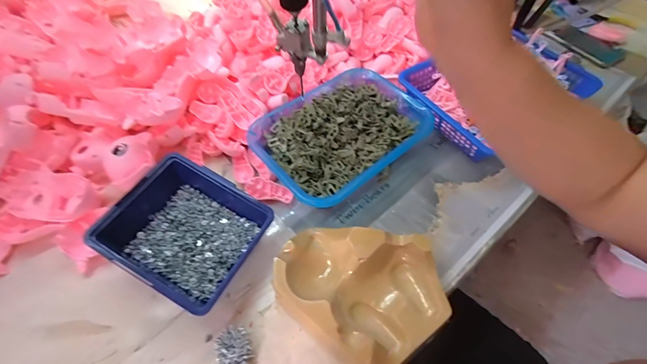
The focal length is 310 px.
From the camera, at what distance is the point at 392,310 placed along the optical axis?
36.0cm

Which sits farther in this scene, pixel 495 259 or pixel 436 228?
pixel 495 259

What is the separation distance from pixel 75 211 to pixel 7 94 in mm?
189

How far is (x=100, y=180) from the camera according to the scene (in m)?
0.454

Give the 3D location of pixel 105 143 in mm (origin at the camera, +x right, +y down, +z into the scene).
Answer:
(-315, -55, 453)

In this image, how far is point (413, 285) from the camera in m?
0.377

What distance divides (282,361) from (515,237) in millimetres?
1123

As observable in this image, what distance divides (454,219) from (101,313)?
46.9cm

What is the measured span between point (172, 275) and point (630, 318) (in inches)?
50.87

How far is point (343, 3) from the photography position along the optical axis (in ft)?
1.811

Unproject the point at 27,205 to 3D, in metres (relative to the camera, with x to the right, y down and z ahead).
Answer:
(-0.393, 0.032, 0.417)

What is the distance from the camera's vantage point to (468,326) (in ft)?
1.748

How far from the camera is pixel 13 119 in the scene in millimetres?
401

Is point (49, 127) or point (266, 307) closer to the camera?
point (266, 307)

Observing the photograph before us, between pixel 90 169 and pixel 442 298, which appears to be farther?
pixel 90 169

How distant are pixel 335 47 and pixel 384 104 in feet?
0.557

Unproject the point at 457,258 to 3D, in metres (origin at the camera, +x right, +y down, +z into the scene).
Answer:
(0.178, 0.101, 0.417)

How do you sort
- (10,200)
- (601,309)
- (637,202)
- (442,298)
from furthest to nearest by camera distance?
(601,309) > (10,200) > (442,298) > (637,202)

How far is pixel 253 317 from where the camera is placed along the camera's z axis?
14.72 inches

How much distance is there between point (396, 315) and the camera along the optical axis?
357mm

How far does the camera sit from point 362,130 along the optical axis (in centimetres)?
50.4

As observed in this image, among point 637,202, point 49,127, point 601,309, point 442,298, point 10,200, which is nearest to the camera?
point 637,202

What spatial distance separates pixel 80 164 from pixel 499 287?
1226 mm
